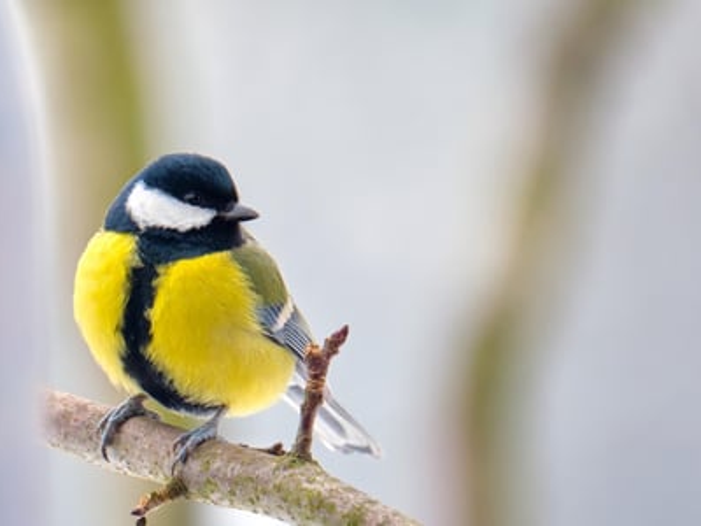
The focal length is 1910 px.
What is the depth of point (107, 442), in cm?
55.1
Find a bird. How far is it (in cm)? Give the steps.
Pixel: (193, 311)
Edge pixels: (123, 188), (340, 451)
Size in the image = √((340 - 123)² + (451 - 188)²) = 341 px
Real size ≈ 9.8 cm
Depth = focal length × real size / size in the image = 1910 × 9.8 / 341 = 54.9 cm
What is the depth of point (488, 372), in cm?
72.1
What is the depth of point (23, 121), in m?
0.354
